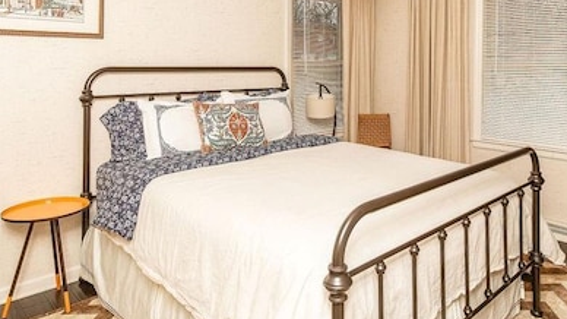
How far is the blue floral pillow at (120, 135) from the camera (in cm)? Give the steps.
Edge pixels: (119, 101), (126, 160)
Real span ≈ 36.6 cm
Span in the image = √((126 − 119)² + (160 − 101)²) = 59 px
Focal length ≈ 470 px
Depth = focal length × real span / span in the image = 470 × 36.6 / 59 = 291.6 cm
